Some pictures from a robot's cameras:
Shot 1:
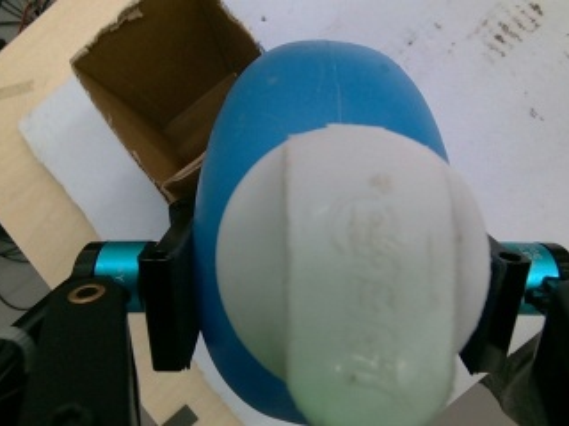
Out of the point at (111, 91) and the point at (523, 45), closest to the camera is the point at (111, 91).
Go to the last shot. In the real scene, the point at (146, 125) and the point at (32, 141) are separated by 174 mm, point to point.
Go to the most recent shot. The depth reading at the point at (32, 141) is 408 mm.
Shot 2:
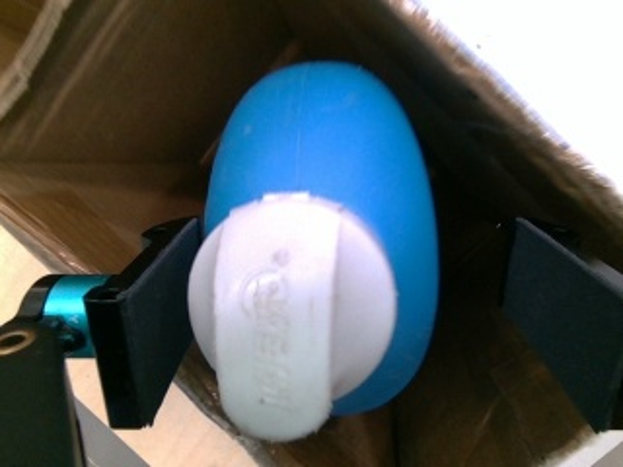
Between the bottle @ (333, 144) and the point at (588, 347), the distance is 62 mm.
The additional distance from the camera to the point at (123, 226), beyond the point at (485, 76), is 56 mm.
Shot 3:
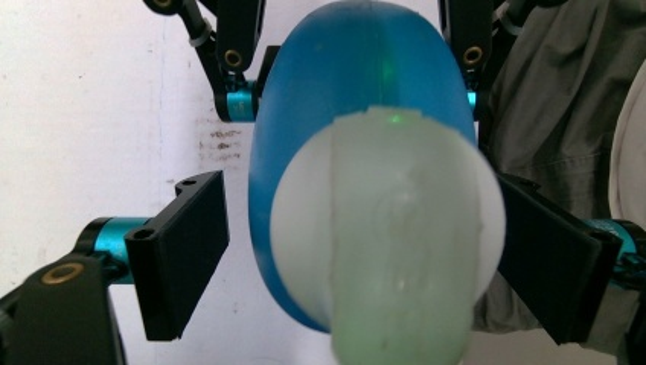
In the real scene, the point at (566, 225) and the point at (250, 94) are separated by 96 mm, point to point.
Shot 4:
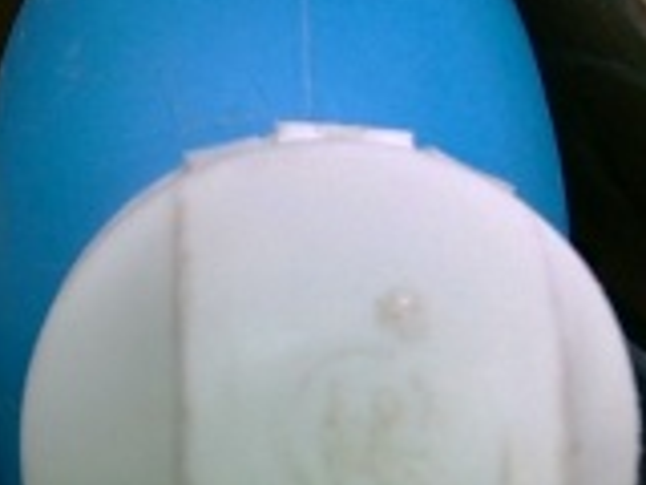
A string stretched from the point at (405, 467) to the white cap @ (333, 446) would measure 4 mm.
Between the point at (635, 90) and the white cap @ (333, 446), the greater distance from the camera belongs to the point at (635, 90).
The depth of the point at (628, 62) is 84 mm.
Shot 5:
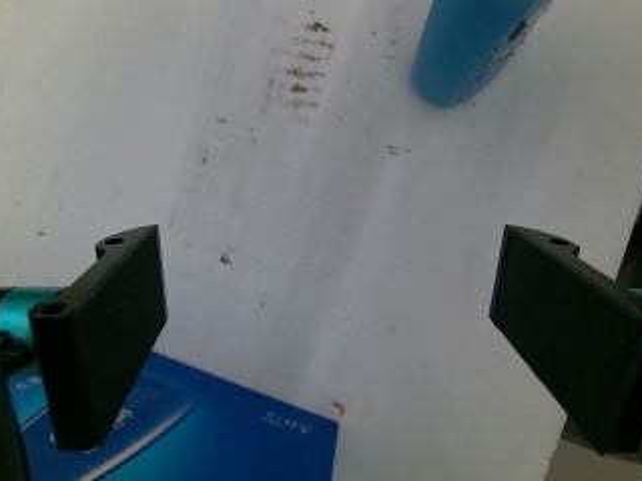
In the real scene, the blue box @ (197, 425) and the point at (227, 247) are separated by 126 mm, point to point.
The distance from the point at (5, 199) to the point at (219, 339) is 214 mm.
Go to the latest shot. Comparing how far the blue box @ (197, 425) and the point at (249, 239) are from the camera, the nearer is the blue box @ (197, 425).
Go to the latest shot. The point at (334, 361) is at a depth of 315 mm.
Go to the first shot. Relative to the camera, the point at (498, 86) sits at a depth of 378 mm.
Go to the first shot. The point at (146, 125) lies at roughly 325 mm from the camera.
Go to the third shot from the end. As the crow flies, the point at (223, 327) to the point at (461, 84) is 314 mm.
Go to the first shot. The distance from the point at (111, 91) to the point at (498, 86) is 352 mm.
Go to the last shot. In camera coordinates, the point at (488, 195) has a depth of 303 mm.
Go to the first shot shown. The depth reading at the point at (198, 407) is 388 mm.
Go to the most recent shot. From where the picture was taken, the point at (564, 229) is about 300 mm away.
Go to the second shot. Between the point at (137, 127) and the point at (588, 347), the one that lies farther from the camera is the point at (137, 127).
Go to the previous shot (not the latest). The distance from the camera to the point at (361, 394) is 54 mm.
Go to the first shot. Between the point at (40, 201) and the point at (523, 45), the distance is 522 mm.
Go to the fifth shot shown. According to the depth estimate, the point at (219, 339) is 323 mm from the camera.
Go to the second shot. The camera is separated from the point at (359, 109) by 98 mm.
